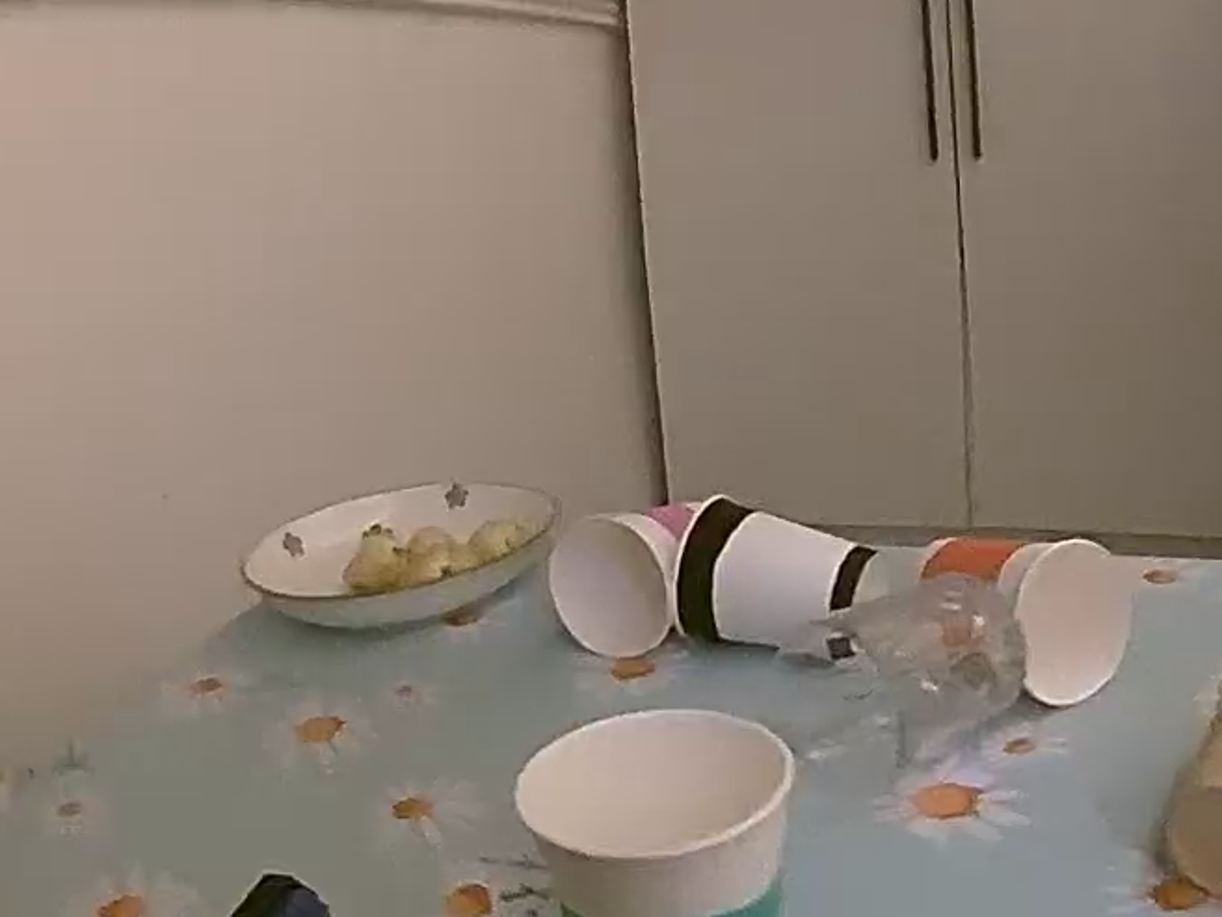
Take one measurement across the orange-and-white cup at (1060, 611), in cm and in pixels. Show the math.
True span ≈ 8.5 cm
Edge pixels: (991, 537), (1115, 671)
Apparent span = sqrt((1115 - 991)^2 + (671 - 537)^2) = 183 px
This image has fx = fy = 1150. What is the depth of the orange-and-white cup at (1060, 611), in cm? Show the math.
Distance = focal length * true span / apparent span = 1150 * 8.5 / 183 = 53.4 cm
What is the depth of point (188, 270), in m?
0.91
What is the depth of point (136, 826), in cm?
44.6
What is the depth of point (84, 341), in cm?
79.9
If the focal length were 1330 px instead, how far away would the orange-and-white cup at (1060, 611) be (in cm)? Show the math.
Distance = focal length * true span / apparent span = 1330 * 8.5 / 183 = 61.8 cm
